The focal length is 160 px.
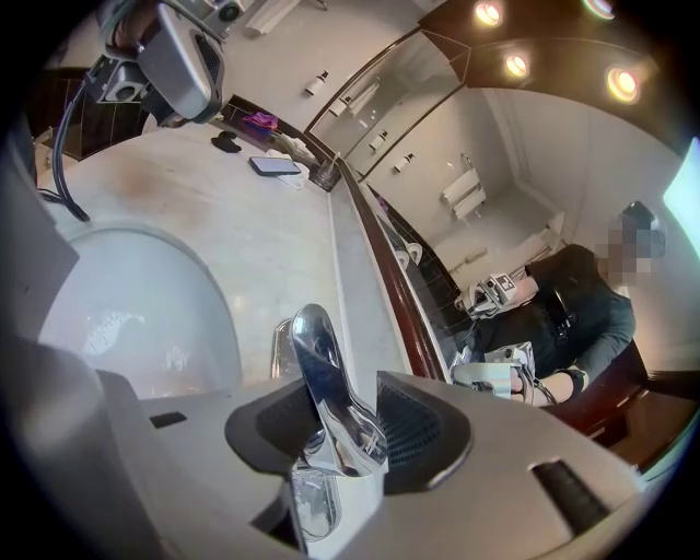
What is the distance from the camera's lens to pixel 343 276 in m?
0.34

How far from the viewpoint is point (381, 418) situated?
3.65 inches

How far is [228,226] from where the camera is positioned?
0.23 metres

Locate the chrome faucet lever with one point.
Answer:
(318, 362)

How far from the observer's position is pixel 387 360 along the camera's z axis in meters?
0.19

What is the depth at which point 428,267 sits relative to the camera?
1712 millimetres

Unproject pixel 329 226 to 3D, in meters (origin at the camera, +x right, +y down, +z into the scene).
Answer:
(-0.066, -0.167, 0.477)

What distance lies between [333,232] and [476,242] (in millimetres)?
1592

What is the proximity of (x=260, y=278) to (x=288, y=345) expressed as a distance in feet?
0.35

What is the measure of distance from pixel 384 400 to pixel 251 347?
0.15 metres

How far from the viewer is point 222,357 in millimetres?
137

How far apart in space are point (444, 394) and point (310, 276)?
0.27 metres

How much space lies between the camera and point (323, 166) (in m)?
0.68

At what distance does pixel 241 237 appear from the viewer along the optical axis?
0.779ft

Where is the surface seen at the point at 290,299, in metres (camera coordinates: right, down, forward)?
(-0.093, 0.025, 0.242)

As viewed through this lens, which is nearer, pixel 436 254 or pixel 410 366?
pixel 410 366

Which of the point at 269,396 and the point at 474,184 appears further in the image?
the point at 474,184

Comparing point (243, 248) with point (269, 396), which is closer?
point (269, 396)
